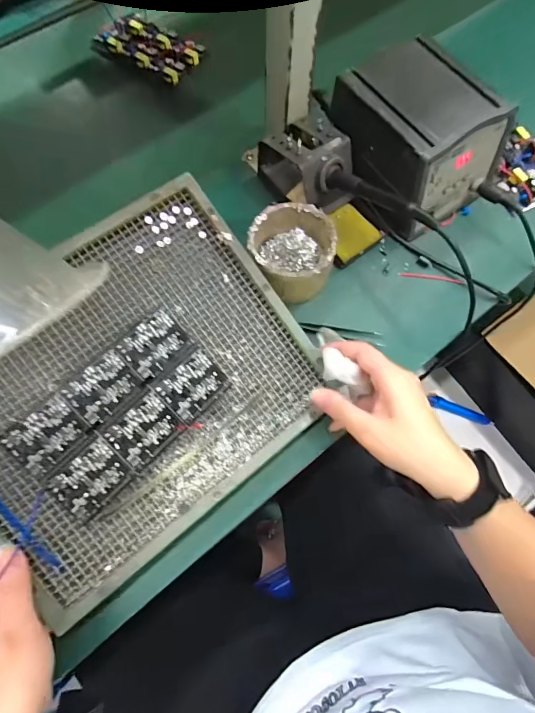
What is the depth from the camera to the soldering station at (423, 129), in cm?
42.5
